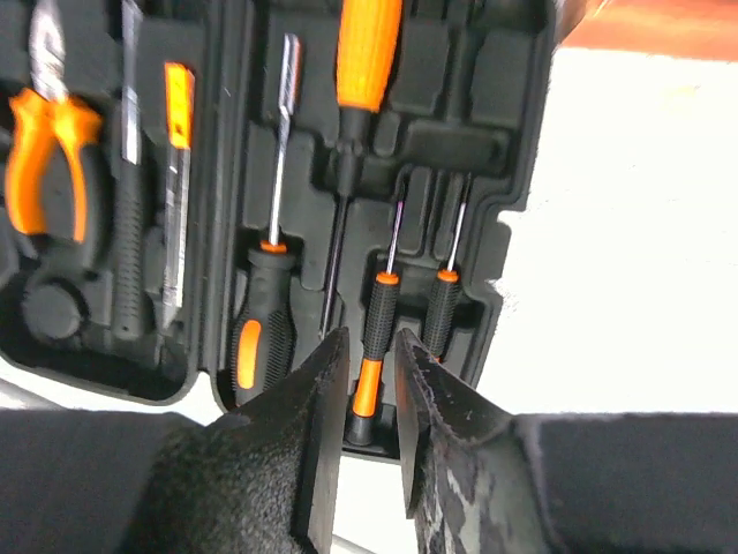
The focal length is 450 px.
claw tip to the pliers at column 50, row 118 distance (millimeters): 226
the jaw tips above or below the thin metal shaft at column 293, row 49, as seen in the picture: below
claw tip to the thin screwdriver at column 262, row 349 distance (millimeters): 111
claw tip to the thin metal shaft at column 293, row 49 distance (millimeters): 150
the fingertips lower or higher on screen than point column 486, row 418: higher
